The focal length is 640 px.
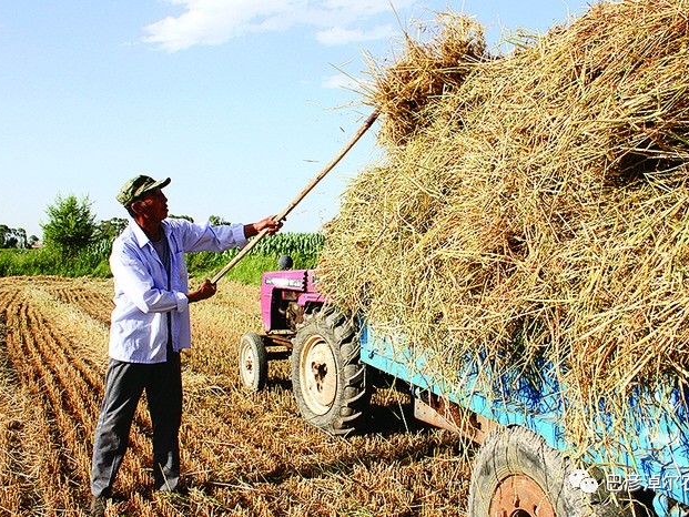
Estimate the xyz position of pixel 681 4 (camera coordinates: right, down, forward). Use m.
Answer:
(1.32, -0.99, 2.48)

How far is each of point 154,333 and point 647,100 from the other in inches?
120

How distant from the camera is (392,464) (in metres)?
4.55

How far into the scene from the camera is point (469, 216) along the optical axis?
2956 millimetres

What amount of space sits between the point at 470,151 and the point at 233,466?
110 inches

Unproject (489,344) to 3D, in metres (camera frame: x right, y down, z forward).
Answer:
(0.61, 0.36, 2.67)

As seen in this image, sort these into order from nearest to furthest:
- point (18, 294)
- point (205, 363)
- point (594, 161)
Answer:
point (594, 161), point (205, 363), point (18, 294)

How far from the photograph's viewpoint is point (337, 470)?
447 centimetres

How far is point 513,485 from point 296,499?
1696mm

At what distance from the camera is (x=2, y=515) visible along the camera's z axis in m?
3.88

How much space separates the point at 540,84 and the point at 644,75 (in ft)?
2.05

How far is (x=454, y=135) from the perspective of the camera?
12.1 ft

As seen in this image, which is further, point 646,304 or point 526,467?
point 526,467

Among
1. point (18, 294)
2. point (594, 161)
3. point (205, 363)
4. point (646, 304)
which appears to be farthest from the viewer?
point (18, 294)

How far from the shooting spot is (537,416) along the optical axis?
2.63 m

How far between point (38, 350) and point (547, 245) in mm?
8660

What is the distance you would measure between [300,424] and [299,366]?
49 cm

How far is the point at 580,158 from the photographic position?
253 centimetres

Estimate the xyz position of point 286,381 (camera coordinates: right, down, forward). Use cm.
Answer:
(-64, 137, 716)

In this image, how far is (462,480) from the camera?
4.28 m

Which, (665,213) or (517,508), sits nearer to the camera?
(665,213)

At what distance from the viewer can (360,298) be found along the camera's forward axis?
412cm

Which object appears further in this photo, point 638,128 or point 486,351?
point 486,351
